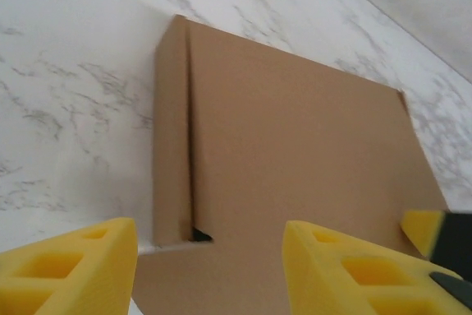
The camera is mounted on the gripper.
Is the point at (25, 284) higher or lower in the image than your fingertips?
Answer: lower
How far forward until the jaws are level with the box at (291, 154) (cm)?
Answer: 12.7 centimeters
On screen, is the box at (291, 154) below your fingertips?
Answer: no
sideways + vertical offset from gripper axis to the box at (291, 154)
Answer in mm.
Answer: 57 millimeters right, then 52 millimeters down
